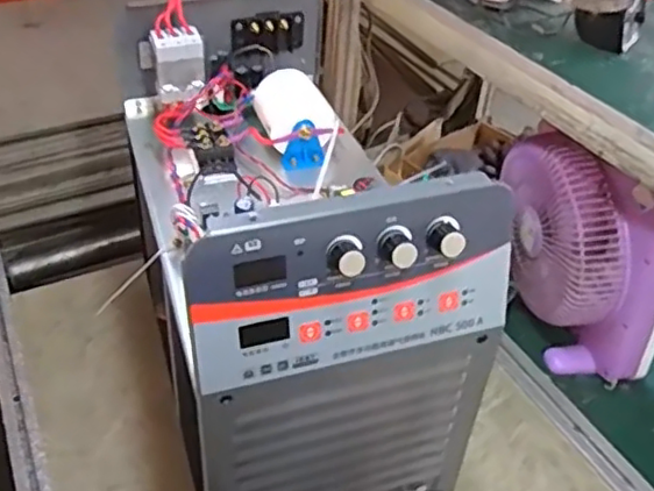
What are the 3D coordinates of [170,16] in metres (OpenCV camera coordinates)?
(-0.181, -0.265, 0.774)

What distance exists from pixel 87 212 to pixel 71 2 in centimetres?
59.7

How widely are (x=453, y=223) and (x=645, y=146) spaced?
33.6 cm

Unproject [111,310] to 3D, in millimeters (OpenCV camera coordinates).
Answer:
(-322, 95, 1022)

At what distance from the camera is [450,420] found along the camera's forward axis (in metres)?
0.683

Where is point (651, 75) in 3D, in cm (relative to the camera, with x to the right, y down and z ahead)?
(37.3, -20.1, 83.8)

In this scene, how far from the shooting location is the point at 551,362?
1029 mm

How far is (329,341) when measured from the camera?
1.800ft

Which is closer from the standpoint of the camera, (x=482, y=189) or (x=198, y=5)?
(x=482, y=189)

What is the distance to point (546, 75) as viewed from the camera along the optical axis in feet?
2.745

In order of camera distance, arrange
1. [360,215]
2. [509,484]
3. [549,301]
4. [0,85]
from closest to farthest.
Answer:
[360,215], [509,484], [549,301], [0,85]

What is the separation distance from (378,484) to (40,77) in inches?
37.13

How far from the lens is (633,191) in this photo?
85.1 cm

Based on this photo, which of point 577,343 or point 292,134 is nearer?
point 292,134

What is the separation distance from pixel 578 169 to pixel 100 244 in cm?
77.7

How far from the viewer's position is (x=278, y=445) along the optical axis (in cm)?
61.0

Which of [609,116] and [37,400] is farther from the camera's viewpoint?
[37,400]

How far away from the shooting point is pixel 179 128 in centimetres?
77.7

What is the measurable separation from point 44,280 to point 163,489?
18.81 inches

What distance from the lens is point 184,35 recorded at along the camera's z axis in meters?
0.779

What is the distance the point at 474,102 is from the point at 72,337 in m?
0.922

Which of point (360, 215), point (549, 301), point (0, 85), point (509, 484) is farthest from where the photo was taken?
point (0, 85)

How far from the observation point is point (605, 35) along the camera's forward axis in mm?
867
